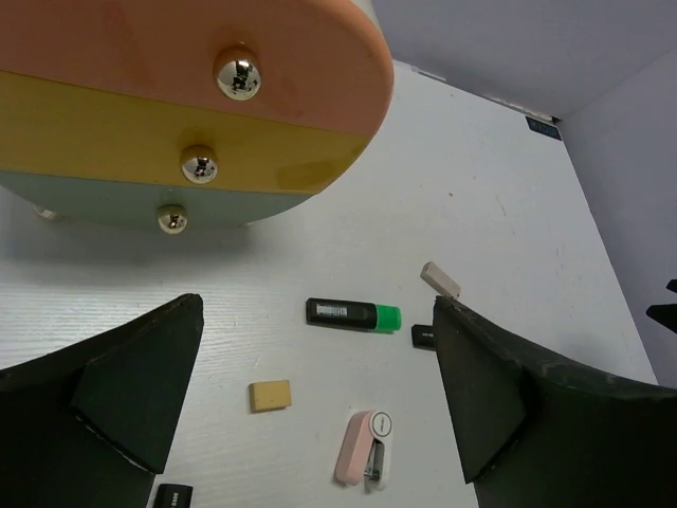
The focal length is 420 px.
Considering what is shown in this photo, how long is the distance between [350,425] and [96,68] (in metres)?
0.332

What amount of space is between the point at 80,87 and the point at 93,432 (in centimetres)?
16.9

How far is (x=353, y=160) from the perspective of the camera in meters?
0.299

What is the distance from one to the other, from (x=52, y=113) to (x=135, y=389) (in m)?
0.167

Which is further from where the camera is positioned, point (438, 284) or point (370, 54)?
point (438, 284)

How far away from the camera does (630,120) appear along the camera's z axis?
783 millimetres

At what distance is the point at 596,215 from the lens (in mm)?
823

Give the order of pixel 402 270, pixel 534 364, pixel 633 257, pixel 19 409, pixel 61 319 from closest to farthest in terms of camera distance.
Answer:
1. pixel 19 409
2. pixel 534 364
3. pixel 61 319
4. pixel 402 270
5. pixel 633 257

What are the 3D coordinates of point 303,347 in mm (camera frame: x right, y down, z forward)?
(-26, 84, 389)

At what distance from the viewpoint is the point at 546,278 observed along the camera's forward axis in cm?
63.1

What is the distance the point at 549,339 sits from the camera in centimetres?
58.1

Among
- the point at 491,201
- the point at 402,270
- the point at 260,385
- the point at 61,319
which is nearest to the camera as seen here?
the point at 61,319

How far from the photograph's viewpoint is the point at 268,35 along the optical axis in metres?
0.186

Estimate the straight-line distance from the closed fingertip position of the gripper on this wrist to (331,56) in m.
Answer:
0.129

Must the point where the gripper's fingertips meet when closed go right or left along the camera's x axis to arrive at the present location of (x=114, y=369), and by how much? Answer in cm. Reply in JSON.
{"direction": "left", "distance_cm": 4.2}

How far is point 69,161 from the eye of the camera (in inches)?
9.19

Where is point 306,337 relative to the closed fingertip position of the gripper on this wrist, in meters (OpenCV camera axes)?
(-0.018, 0.058, 0.245)

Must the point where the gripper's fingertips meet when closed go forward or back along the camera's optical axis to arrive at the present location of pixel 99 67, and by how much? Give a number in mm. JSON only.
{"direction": "forward", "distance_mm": 33}

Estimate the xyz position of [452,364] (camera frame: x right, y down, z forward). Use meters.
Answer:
(0.037, 0.032, 0.126)

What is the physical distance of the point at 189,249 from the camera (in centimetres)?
36.9

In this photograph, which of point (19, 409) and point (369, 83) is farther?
point (369, 83)

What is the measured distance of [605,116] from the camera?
32.42 inches

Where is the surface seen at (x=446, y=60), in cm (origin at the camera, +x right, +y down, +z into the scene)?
(19.5, -32.9, 69.0)

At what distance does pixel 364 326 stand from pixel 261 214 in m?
0.157

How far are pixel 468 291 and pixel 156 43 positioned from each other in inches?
17.90

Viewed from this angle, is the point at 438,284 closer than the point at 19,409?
No

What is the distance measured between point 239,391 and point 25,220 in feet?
0.694
